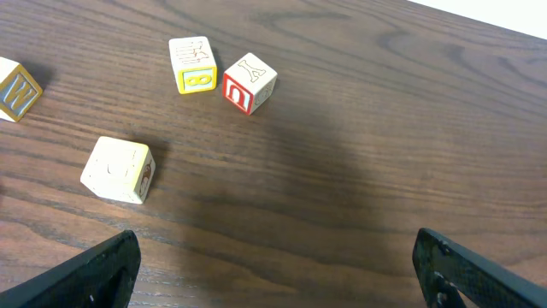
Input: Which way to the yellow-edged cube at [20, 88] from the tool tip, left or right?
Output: It's left for the yellow-edged cube at [20, 88].
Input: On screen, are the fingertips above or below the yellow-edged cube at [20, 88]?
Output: The fingertips appear below the yellow-edged cube at [20, 88] in the image.
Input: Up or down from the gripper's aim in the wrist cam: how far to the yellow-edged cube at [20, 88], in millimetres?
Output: Estimate: 35 mm up.
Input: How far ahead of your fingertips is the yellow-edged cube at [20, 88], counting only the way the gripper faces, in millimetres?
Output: The yellow-edged cube at [20, 88] is 108 mm ahead.
